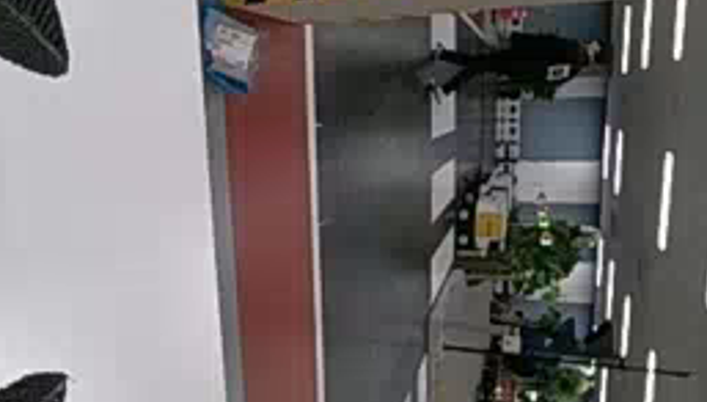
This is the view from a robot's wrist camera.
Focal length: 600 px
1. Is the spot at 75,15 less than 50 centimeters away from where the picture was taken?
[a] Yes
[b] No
a
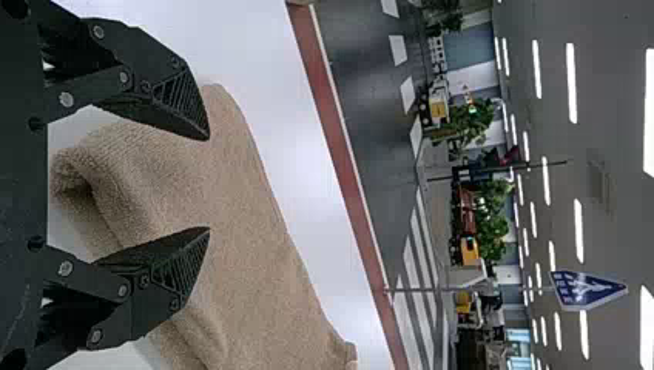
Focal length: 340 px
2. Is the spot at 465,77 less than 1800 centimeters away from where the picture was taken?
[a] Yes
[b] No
a
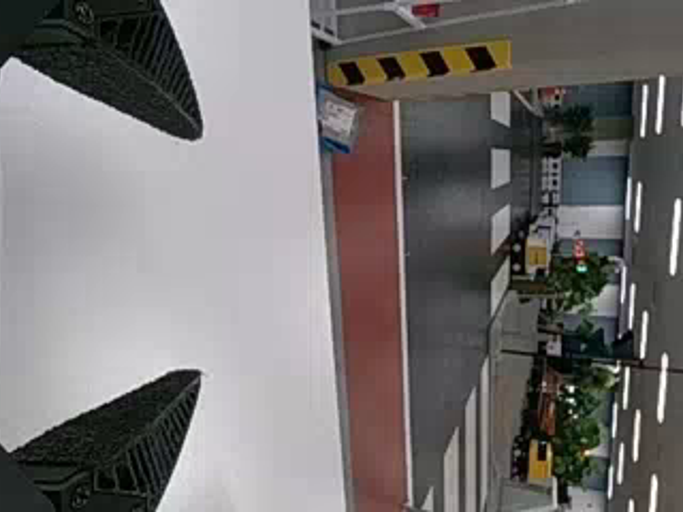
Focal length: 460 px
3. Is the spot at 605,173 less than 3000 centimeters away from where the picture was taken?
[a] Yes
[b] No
a
